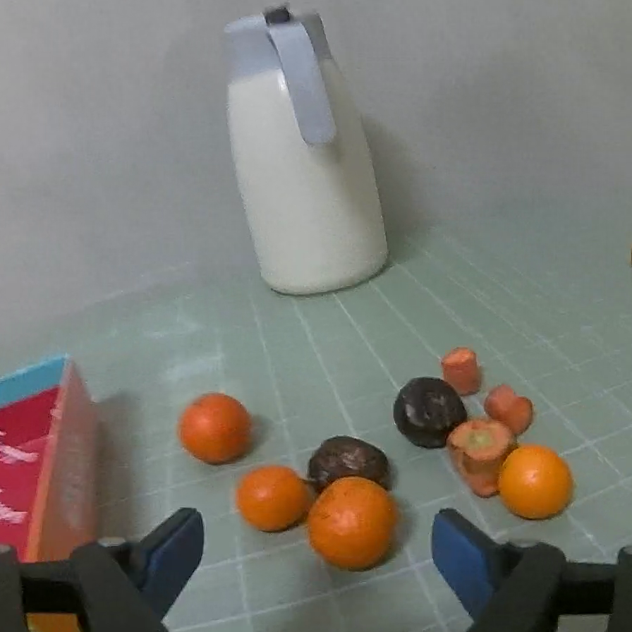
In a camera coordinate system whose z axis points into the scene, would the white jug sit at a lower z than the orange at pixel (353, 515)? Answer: no
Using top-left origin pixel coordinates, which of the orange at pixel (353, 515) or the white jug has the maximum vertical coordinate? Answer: the orange
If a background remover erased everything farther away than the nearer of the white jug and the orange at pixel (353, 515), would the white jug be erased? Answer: yes
